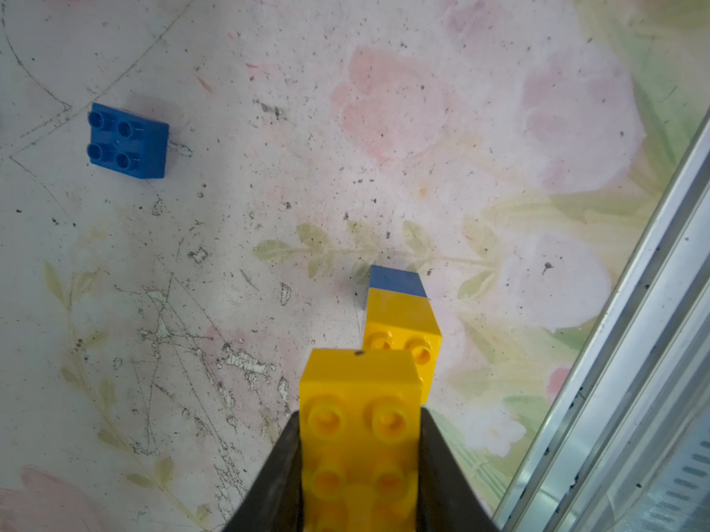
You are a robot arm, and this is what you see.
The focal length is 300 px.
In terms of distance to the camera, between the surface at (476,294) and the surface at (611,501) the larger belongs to the surface at (611,501).
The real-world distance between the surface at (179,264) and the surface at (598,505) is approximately 353 mm.
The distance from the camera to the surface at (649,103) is 160 mm.
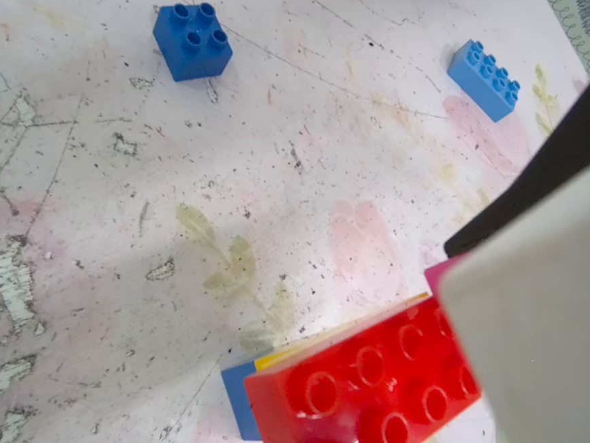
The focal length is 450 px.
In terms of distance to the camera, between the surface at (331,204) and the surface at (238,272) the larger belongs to the surface at (331,204).
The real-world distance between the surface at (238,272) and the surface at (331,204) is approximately 79 mm.
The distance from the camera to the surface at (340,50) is 341 mm.
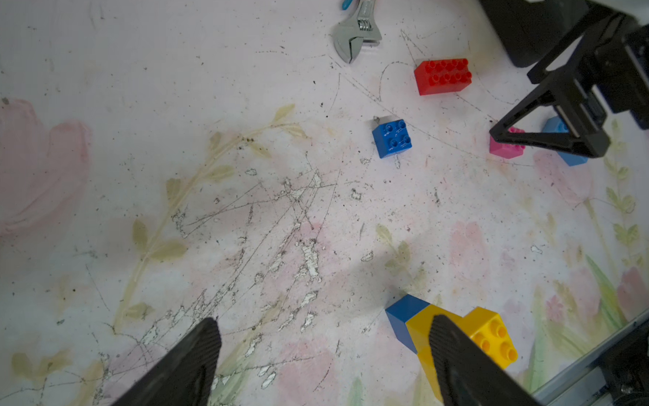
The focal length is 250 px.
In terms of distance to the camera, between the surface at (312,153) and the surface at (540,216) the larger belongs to the surface at (540,216).
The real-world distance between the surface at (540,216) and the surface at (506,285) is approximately 104 mm.
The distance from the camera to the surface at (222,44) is 251 mm.
